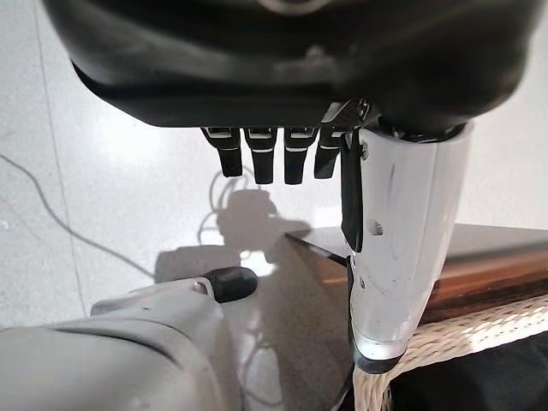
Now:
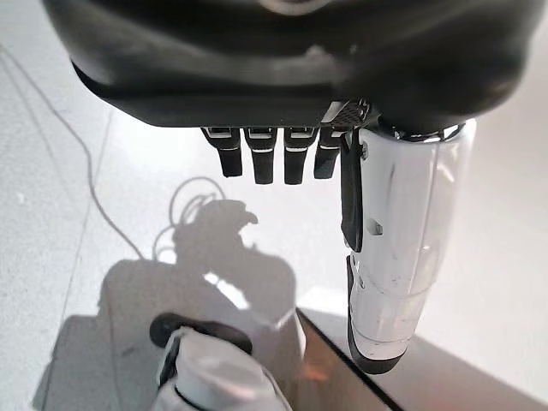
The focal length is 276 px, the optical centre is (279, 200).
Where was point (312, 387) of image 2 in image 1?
[321, 295]
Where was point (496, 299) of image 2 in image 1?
[476, 165]
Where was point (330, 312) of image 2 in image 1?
[318, 229]
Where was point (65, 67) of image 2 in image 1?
out of view
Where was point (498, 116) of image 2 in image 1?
out of view
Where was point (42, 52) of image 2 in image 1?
out of view
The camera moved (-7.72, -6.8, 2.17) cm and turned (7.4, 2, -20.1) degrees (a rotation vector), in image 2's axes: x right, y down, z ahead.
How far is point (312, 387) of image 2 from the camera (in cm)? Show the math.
In image 1: (321, 295)
Lens distortion: small
With the camera's turn undone = (321, 295) rotated by (-7.4, -2, 20.1) degrees = (270, 344)
Shift in y = 344 - 387 = -43 px
Pixels from centre = 344 - 200 = 144 px
Depth = (focal length × move down - pixels from centre × move ahead) / shift = (276 × (-6.8) - 144 × 2.17) / (-43) = (-1876.8 - 312.48) / (-43) = -2189.28 / (-43) = 50.9 cm
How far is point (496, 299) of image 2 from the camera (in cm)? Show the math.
In image 1: (476, 165)
Lens distortion: small
With the camera's turn undone = (476, 165) rotated by (-7.4, -2, 20.1) degrees = (457, 267)
Shift in x = 457 - 496 = -39 px
Pixels from centre = 457 - 279 = 178 px
Depth = (focal length × move right - pixels from centre × move ahead) / shift = (276 × (-7.72) - 178 × 2.17) / (-39) = (-2130.72 - 386.26) / (-39) = -2516.98 / (-39) = 64.5 cm
